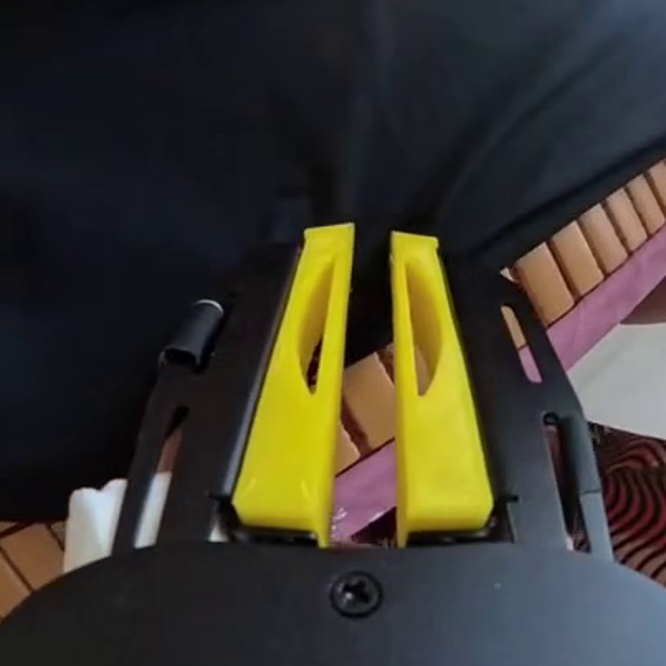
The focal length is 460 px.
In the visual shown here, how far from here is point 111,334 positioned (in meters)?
0.175

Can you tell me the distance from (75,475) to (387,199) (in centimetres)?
18.0

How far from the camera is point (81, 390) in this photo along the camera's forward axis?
0.566 ft

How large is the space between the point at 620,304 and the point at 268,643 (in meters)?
0.317

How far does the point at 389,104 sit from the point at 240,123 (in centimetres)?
7.3

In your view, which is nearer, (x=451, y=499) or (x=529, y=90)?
(x=451, y=499)

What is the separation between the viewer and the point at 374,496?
0.228 m

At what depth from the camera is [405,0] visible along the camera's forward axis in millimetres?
207

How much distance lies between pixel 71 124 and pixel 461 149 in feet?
0.604

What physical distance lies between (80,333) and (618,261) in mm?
283

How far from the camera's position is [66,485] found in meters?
0.174

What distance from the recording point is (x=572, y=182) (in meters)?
0.230

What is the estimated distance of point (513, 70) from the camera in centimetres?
22.1

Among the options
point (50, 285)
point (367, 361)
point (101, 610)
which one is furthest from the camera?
point (367, 361)

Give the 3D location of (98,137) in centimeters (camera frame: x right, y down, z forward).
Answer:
(-10.2, -7.7, 17.2)

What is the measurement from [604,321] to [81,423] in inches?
11.89

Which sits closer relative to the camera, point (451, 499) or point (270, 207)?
point (451, 499)

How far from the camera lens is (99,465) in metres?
0.178

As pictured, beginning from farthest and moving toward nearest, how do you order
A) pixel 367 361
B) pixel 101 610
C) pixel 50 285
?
pixel 367 361 > pixel 50 285 > pixel 101 610

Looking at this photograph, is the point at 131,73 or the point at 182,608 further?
the point at 131,73

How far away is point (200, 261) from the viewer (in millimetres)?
184

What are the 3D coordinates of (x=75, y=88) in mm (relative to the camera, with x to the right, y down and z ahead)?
(-117, -100, 168)

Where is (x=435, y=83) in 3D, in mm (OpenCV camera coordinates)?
(52, -126, 210)
